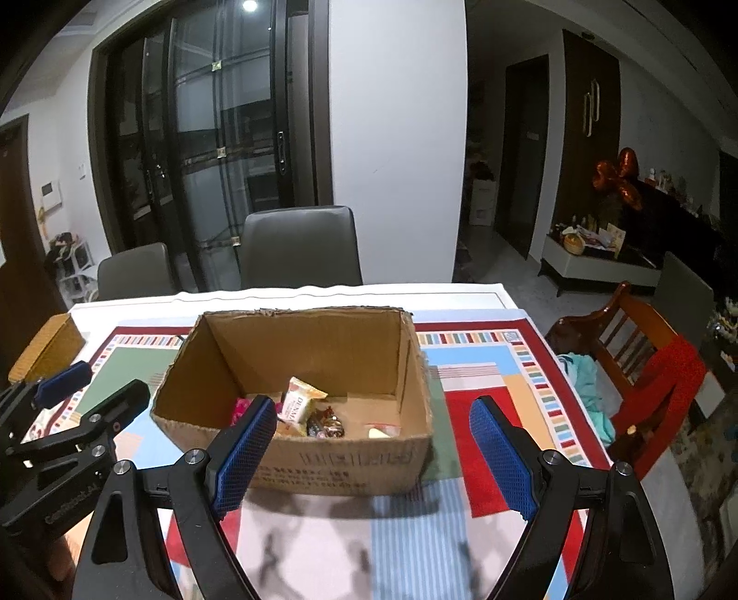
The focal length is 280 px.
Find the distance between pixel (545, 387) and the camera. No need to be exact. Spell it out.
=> Three hundred seventy-six millimetres
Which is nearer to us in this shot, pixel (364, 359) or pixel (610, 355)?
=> Pixel (364, 359)
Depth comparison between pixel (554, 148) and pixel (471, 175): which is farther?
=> Pixel (471, 175)
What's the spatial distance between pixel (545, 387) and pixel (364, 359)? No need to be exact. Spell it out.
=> Two hundred eighty-nine millimetres
